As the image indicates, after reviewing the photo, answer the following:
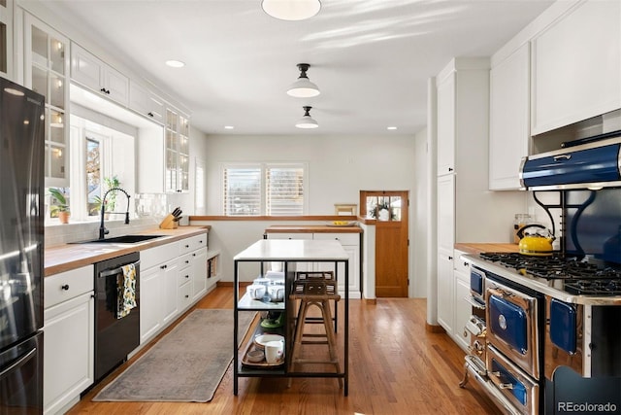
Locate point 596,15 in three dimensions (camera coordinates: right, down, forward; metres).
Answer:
(1.53, -1.03, 2.12)

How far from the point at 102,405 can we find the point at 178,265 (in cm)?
182

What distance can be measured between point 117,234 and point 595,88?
401 centimetres

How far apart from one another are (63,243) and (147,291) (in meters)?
0.75

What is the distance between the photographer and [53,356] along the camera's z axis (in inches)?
83.5

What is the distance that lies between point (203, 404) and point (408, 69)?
10.3 ft

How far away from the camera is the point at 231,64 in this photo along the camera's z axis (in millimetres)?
3486

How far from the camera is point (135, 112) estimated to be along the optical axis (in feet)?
12.2

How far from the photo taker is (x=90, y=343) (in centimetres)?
247

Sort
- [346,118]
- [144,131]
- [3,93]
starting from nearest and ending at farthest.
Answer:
[3,93]
[144,131]
[346,118]

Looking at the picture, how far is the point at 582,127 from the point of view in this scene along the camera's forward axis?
102 inches

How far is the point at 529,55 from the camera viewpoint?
108 inches

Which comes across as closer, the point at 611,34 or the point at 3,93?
the point at 3,93

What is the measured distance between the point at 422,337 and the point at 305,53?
106 inches

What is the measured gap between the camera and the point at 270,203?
7.02 metres

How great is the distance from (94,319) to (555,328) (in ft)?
8.44

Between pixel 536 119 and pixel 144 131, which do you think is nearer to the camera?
pixel 536 119

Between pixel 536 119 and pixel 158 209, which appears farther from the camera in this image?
pixel 158 209

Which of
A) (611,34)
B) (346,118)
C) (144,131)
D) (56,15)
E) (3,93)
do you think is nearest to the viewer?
(3,93)

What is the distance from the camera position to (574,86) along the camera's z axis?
2295mm

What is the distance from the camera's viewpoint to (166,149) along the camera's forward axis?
448 cm

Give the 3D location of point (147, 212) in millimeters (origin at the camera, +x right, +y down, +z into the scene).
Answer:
(-1947, 58, 4711)

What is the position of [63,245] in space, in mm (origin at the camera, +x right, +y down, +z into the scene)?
(-1926, 295, 3086)
